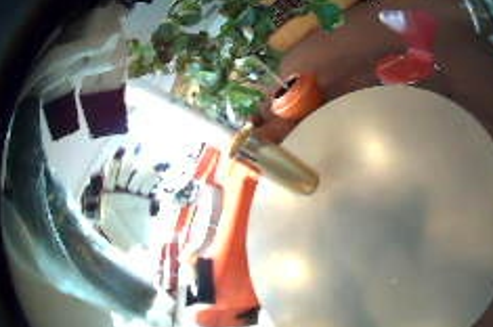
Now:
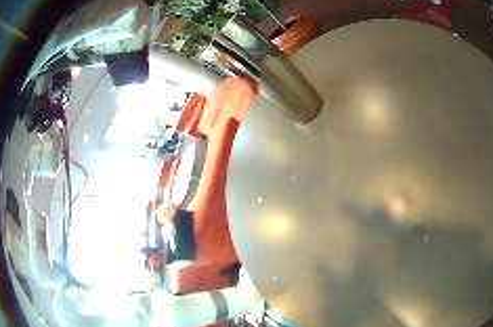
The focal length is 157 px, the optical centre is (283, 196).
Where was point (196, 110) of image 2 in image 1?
[211, 161]
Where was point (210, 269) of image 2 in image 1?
[227, 313]
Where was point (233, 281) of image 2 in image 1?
[251, 322]
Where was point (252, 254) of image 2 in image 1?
[272, 298]
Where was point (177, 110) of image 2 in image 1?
[192, 158]
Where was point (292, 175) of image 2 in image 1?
[300, 235]
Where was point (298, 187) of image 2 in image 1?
[305, 245]
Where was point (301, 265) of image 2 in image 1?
[309, 304]
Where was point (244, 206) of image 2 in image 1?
[263, 259]
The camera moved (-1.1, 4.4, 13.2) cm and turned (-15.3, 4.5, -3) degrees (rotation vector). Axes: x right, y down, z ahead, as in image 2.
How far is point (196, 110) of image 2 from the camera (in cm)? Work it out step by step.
In image 1: (211, 161)
Lens distortion: too large to triangulate
Depth by eye ≈ 248.8 cm
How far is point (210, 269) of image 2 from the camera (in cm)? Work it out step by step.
In image 1: (227, 313)
Lens distortion: too large to triangulate
Depth by eye ≈ 135.3 cm
